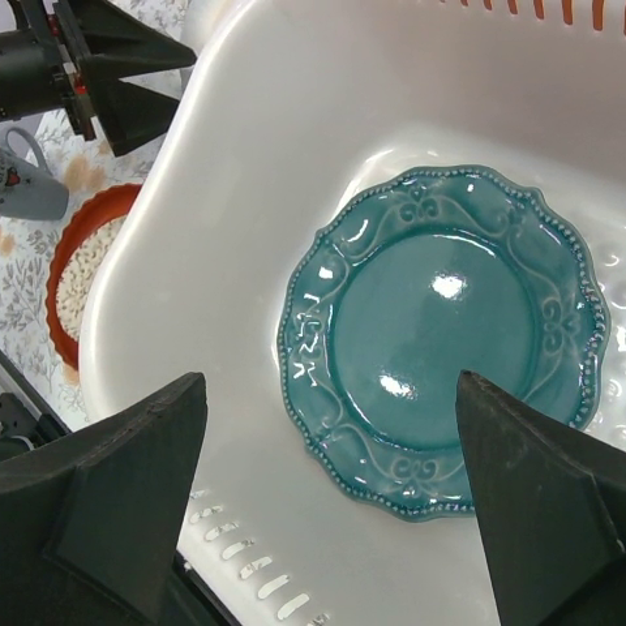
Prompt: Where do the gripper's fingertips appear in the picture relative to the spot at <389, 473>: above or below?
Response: above

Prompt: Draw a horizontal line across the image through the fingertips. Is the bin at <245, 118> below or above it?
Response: above

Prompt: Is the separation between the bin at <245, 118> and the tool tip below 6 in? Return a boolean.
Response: false

